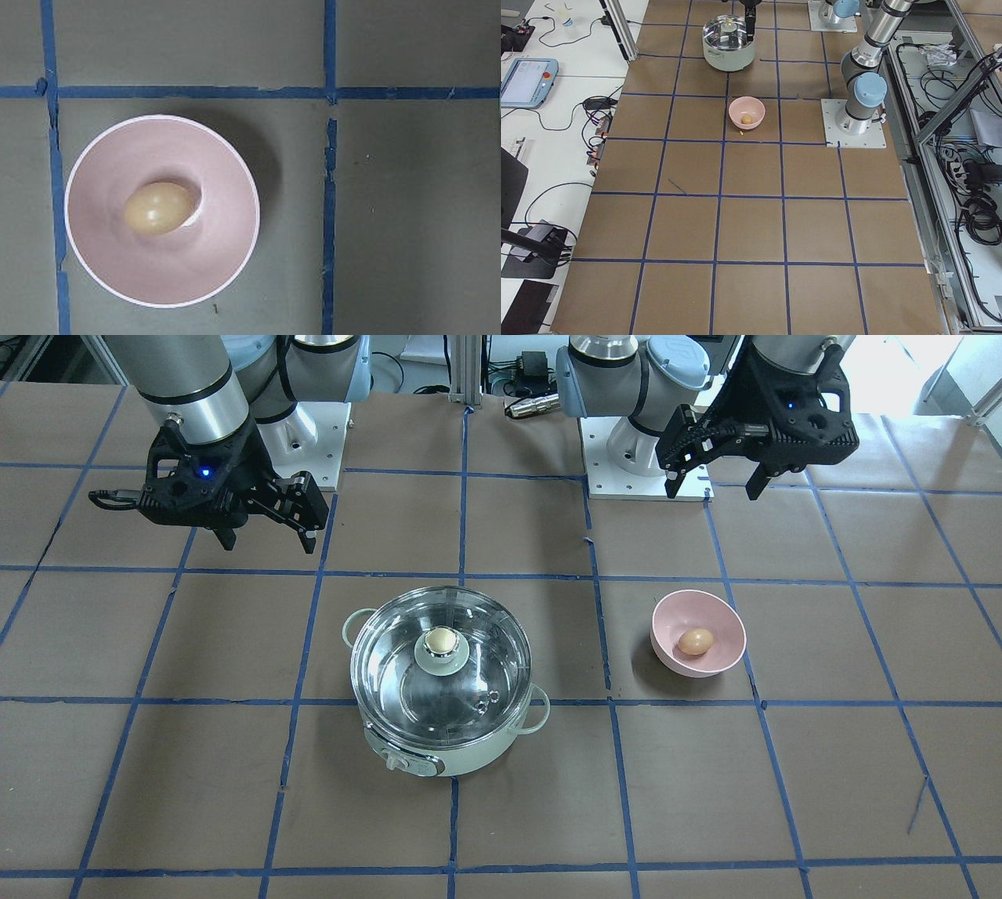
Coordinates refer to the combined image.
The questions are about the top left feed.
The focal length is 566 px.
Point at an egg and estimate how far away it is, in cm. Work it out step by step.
Location: (158, 208)
Opposite edges: (125, 209), (194, 209)
Span in pixels = 194 − 125 = 69 px
Physical span ≈ 5.6 cm
Depth = focal length × physical span / span in pixels = 566 × 5.6 / 69 = 45.9 cm
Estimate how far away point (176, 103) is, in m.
0.487
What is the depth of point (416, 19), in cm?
47.9
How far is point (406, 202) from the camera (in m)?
0.504
